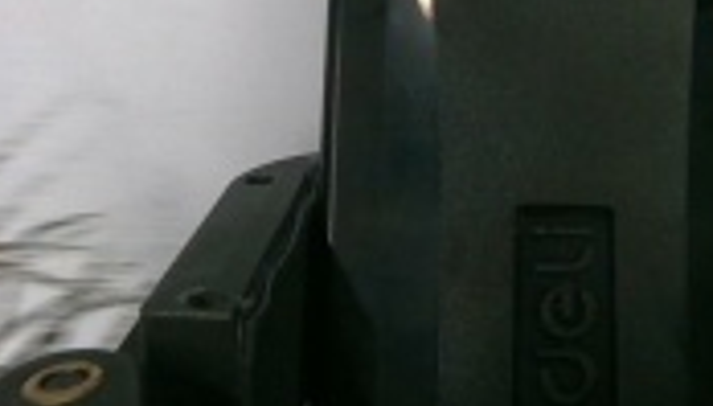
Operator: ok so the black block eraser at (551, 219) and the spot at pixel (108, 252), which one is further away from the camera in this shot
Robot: The spot at pixel (108, 252)
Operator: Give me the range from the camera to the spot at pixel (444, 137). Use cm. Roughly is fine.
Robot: ~8 cm
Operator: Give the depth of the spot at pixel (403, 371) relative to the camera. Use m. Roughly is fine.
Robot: ~0.08 m
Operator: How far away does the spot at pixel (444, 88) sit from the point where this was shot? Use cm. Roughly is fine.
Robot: ~8 cm
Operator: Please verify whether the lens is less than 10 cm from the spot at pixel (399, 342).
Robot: Yes
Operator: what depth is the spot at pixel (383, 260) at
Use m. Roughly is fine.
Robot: ~0.08 m
